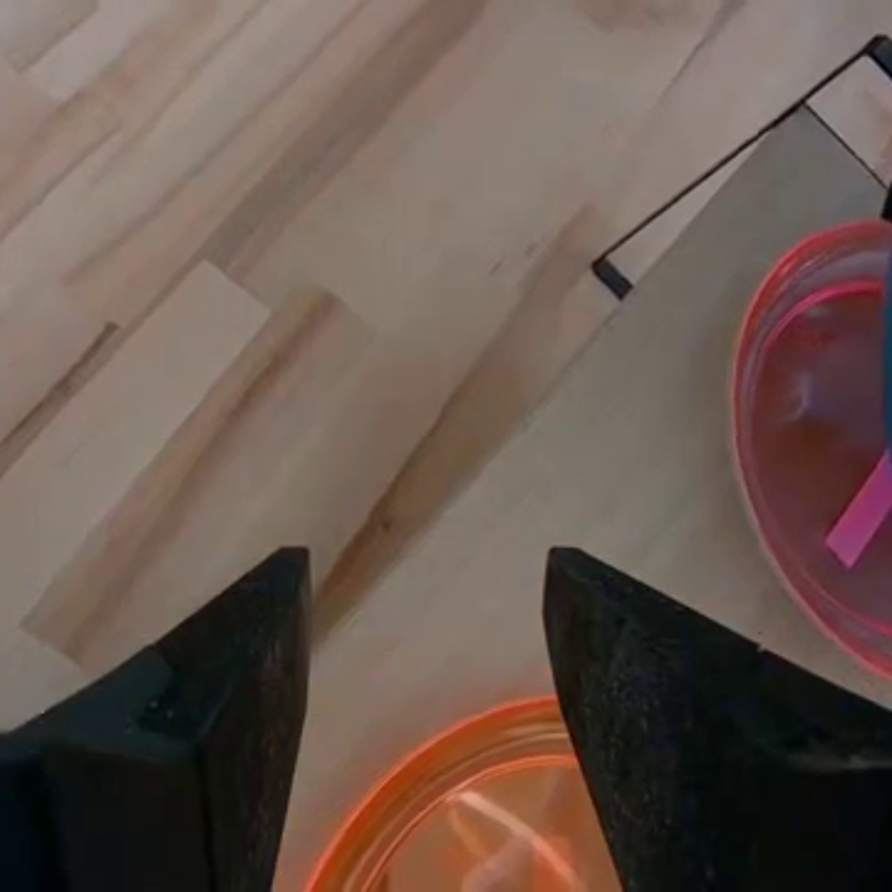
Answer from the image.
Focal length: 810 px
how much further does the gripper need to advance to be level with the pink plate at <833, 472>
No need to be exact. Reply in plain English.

I'd say 148 millimetres.

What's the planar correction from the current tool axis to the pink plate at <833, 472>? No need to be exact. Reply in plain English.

You'd move 142 millimetres to the right and 39 millimetres down.

